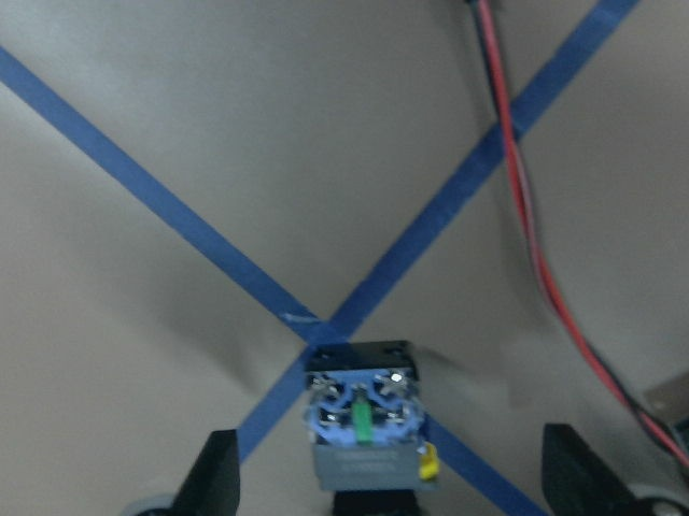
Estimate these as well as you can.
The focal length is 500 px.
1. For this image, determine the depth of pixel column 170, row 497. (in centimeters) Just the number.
19.4
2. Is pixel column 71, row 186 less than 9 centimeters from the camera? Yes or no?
no
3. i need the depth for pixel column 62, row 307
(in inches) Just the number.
7.3
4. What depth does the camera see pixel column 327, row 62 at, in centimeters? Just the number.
16.4
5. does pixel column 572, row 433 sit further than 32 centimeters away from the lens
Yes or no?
no
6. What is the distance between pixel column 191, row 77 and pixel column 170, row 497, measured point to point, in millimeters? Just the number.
158
